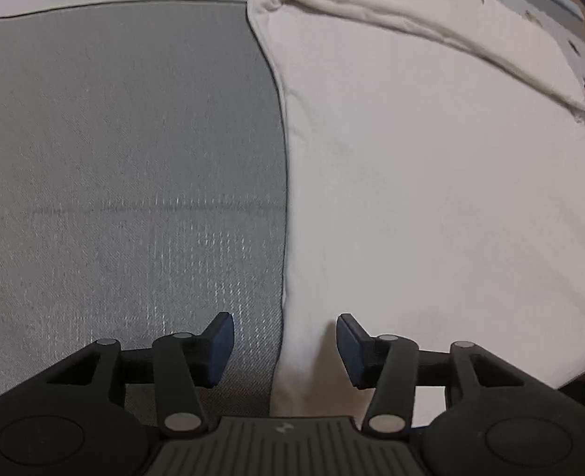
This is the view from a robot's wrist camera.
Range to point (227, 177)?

About 0.201 m

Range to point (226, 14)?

About 0.248 m

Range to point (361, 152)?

About 0.230 m

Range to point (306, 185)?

About 0.212 m

